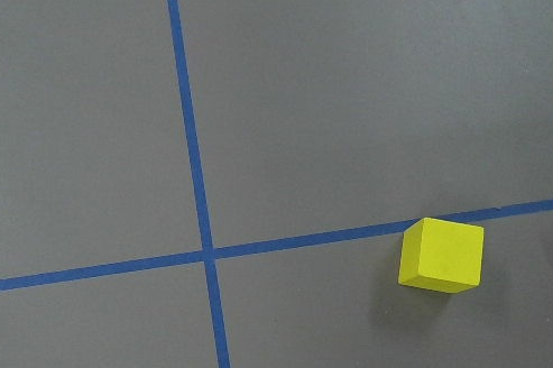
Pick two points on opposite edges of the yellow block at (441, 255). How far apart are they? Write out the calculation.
Physical size ≈ 6.5 cm
Edge pixels: (402, 250), (482, 261)
Size in the image = √((482 - 402)² + (261 - 250)²) = 81 px
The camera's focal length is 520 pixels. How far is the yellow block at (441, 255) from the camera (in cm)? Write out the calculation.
Depth = focal length × physical size / size in the image = 520 × 6.5 / 81 = 41.7 cm
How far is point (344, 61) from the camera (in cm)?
50.2
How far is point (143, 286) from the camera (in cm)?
46.9
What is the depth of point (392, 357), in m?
0.455
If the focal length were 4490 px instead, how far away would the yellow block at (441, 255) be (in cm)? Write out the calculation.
Depth = focal length × physical size / size in the image = 4490 × 6.5 / 81 = 360.3 cm
